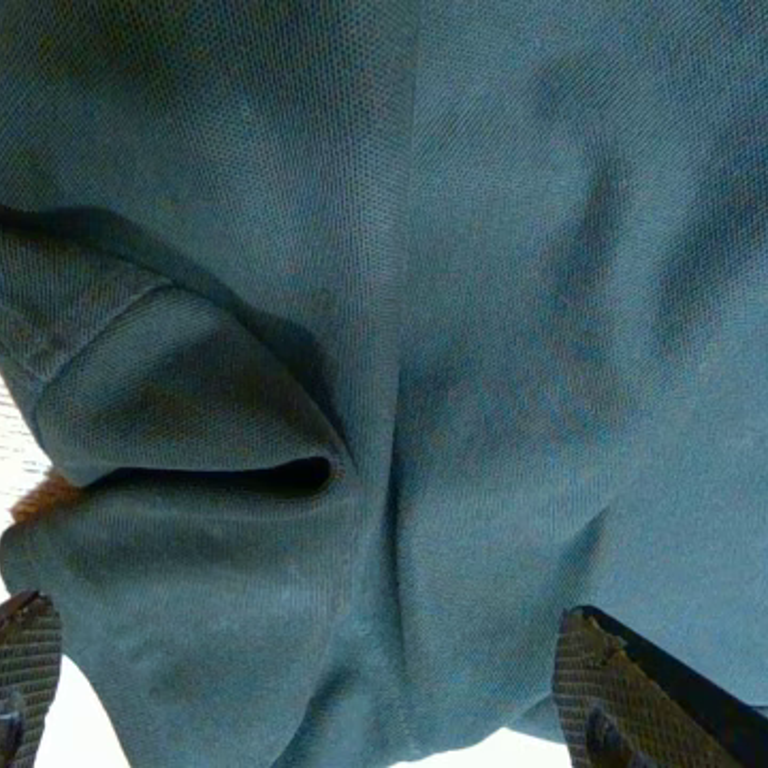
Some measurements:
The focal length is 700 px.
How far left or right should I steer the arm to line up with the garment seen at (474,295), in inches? 1.6 in to the right.
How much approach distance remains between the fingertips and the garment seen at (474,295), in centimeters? Roughly 9.6 cm.
